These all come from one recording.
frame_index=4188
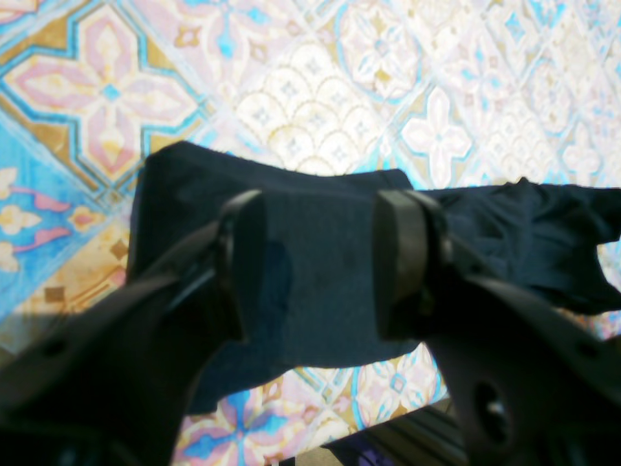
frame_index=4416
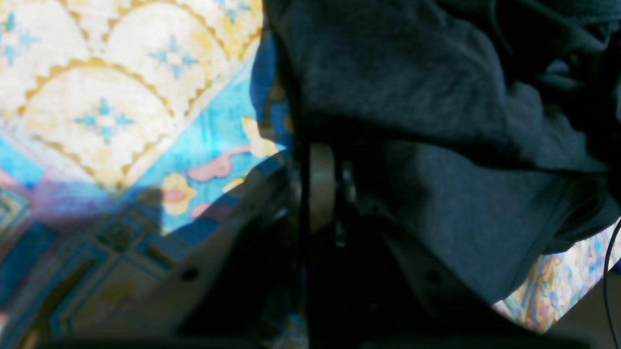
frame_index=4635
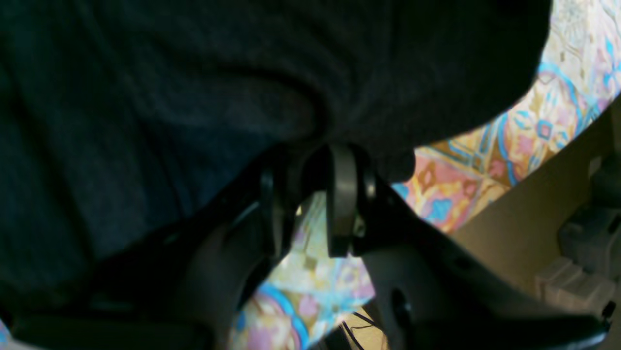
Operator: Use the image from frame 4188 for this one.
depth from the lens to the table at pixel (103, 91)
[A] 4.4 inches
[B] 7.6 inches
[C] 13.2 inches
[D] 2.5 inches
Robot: [B] 7.6 inches
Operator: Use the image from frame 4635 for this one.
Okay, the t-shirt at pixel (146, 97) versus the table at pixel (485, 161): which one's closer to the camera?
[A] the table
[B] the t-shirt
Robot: [B] the t-shirt
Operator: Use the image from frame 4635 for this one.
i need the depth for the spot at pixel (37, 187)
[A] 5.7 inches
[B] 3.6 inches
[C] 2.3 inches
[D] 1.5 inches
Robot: [B] 3.6 inches
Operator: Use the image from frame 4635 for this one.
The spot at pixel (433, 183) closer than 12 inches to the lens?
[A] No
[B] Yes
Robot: [B] Yes
